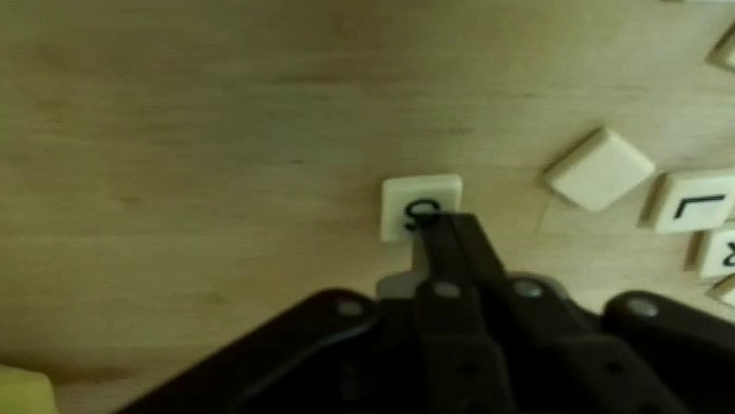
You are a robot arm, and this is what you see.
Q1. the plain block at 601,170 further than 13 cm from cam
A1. Yes

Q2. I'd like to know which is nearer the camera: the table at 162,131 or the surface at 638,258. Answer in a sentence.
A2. I'd say the table at 162,131.

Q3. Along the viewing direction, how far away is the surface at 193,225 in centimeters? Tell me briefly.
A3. Roughly 16.7 cm.

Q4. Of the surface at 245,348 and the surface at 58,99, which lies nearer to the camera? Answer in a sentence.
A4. The surface at 245,348 is the nearer one.

